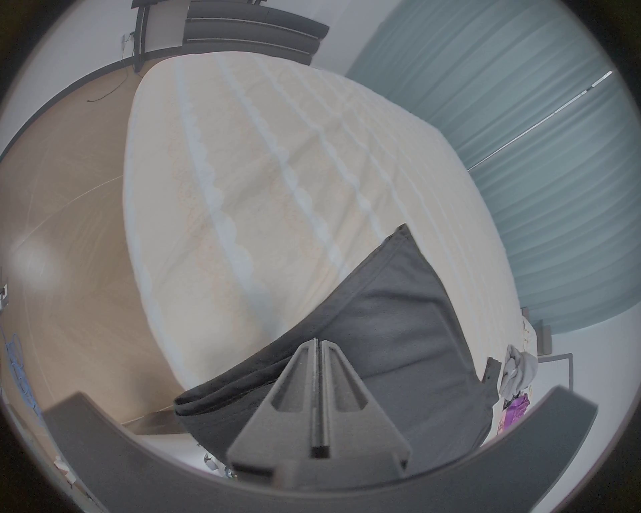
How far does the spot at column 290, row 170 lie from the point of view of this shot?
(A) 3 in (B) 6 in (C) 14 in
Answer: B
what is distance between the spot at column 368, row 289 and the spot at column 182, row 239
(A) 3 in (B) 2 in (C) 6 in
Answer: C
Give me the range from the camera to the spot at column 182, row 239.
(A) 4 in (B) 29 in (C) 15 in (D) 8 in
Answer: A
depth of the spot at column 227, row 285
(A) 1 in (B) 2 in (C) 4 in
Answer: C
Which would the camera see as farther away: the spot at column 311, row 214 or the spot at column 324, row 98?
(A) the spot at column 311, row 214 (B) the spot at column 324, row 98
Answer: B
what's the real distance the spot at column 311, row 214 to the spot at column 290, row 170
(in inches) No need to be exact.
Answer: 2 in
